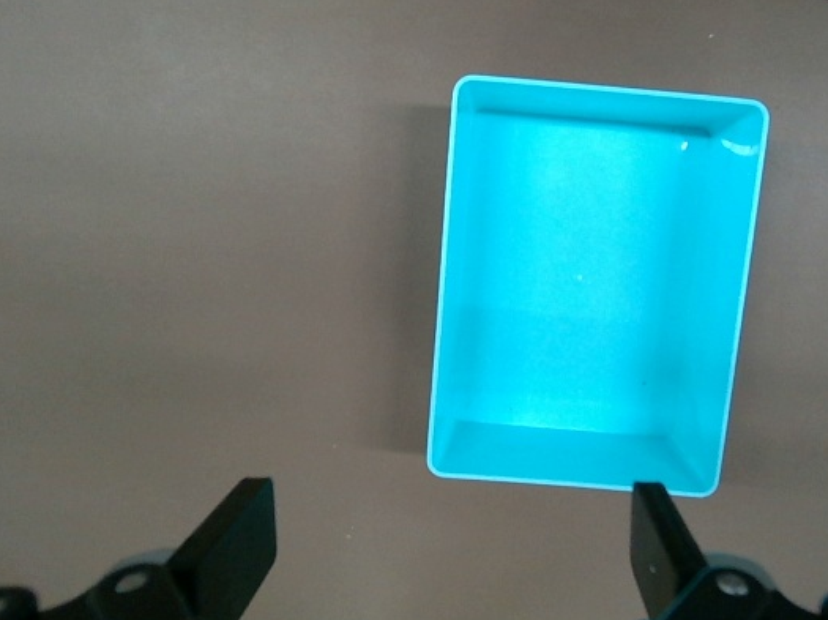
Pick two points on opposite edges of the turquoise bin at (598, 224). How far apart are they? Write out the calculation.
True size ≈ 31.5 cm
Edges: (580, 484), (612, 87)
Apparent size = sqrt((612 - 580)^2 + (484 - 87)^2) = 398 px
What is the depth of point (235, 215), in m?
0.573
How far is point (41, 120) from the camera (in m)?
0.563
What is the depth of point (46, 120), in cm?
56.3
